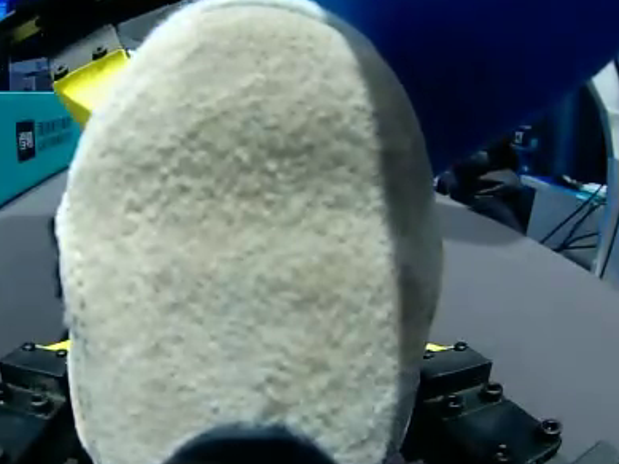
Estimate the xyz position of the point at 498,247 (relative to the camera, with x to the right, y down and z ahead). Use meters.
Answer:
(0.195, 0.018, 0.306)

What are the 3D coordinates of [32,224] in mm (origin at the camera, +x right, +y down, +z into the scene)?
(-269, -3, 248)

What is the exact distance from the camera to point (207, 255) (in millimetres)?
45

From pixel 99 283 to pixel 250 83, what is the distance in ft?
0.12

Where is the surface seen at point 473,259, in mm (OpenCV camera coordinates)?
(146, 26, 274)

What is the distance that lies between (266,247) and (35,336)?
0.531ft

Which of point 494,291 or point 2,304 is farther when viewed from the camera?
point 494,291

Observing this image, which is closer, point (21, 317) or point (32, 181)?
point (21, 317)

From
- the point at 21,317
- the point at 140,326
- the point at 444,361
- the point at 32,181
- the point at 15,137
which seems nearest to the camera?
the point at 140,326

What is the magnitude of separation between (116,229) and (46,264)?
0.714 ft

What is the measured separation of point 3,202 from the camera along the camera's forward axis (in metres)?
0.28

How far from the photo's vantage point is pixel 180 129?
44 millimetres

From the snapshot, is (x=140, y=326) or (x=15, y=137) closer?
(x=140, y=326)

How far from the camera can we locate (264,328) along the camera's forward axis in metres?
0.05

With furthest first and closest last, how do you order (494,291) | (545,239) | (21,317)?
(545,239) > (494,291) > (21,317)

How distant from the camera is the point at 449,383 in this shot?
72 millimetres

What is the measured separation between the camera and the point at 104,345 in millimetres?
43

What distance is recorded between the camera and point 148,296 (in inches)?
1.73

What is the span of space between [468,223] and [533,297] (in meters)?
0.17

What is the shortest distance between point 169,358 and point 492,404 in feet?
0.23

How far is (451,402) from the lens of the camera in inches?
2.62

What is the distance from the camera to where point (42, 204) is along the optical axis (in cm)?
30.4

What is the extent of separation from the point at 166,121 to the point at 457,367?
8.2 cm
